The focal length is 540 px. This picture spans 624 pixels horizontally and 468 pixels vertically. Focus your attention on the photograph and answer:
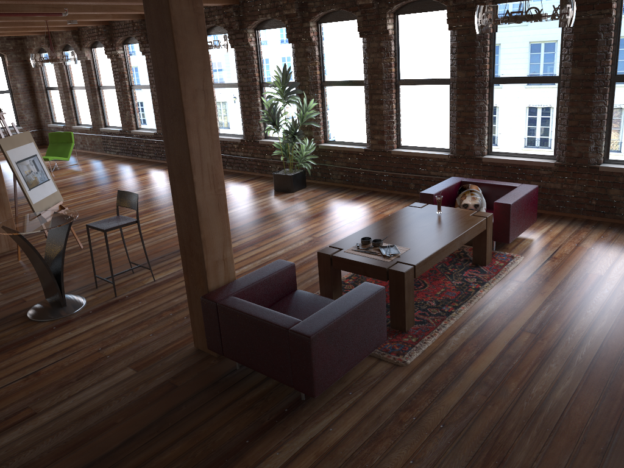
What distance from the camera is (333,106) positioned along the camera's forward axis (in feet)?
29.9

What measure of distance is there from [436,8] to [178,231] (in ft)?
17.2

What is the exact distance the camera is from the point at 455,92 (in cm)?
748

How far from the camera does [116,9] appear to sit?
369 inches

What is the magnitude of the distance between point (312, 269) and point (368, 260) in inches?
55.6

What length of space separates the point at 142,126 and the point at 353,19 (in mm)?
6594

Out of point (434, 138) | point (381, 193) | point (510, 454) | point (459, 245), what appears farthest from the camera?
point (381, 193)

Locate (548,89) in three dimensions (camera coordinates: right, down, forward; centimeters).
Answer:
(299, -152, 684)

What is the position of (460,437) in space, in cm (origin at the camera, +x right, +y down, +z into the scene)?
(89, 137, 324)

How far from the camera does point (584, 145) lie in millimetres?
6581

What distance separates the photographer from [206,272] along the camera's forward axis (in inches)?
160

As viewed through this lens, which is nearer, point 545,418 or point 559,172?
point 545,418

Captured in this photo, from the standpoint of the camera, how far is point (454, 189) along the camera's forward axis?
6.58 metres

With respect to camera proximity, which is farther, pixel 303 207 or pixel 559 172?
pixel 303 207

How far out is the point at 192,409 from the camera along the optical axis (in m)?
3.68

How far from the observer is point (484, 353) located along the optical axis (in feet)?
13.4

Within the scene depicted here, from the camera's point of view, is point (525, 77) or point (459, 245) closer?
point (459, 245)

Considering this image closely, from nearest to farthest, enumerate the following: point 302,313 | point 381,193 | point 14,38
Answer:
1. point 302,313
2. point 381,193
3. point 14,38

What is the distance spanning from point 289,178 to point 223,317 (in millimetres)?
5246

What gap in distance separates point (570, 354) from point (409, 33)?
537 centimetres

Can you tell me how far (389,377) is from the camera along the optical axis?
12.7 ft

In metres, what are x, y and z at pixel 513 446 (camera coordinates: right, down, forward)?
(1.17, 1.38, 3.13)

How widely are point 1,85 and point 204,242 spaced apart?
14430 mm
